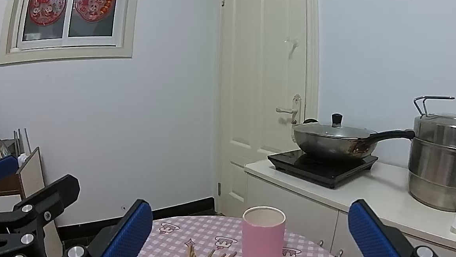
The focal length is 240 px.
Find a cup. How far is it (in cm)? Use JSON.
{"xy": [263, 238], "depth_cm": 39.9}
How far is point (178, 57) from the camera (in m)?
1.726
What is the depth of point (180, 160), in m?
1.857
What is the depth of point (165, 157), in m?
1.778
